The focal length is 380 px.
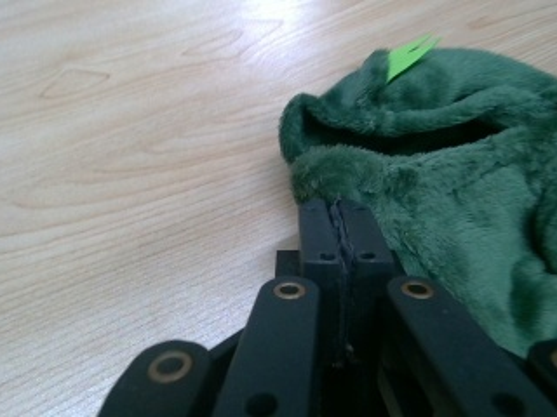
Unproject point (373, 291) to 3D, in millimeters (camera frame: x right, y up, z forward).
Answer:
(20, -17, 79)

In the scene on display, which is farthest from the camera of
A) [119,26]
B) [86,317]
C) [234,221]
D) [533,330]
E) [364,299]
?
[119,26]

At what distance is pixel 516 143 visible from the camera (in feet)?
0.424

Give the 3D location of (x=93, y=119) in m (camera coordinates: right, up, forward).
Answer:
(-0.084, 0.041, 0.174)

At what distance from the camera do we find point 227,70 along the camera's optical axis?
0.640ft

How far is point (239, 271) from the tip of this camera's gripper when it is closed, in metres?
0.047

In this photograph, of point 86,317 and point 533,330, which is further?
point 86,317

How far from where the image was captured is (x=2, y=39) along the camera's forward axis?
0.632ft

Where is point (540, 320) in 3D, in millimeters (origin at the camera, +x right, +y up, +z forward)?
(76, -32, 105)

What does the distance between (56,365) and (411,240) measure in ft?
0.406

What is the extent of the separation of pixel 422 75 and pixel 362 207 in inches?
3.45

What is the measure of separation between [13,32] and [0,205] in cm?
10.2

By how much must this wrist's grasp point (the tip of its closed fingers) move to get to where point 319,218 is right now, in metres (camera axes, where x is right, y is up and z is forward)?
(-0.004, 0.005, -0.018)

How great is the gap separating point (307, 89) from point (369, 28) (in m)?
0.066

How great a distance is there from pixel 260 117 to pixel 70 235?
96mm

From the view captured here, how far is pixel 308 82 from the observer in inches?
7.72

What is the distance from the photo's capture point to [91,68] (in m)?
0.188

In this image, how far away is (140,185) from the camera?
0.527 ft

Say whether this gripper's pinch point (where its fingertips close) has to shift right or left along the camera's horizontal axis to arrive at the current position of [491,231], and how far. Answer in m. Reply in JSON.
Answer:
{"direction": "right", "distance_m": 0.058}

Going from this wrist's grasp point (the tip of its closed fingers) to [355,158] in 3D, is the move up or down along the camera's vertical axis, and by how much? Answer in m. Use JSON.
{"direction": "up", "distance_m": 0.023}

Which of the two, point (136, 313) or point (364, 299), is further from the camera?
point (136, 313)

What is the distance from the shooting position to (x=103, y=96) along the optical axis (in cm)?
18.1

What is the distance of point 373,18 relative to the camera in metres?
0.226

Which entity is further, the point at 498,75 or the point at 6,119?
the point at 6,119

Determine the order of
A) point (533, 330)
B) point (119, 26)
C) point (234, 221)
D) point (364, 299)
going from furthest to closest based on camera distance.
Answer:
point (119, 26) → point (234, 221) → point (533, 330) → point (364, 299)

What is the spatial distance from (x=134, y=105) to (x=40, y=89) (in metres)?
0.044

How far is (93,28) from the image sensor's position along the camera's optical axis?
0.661 ft
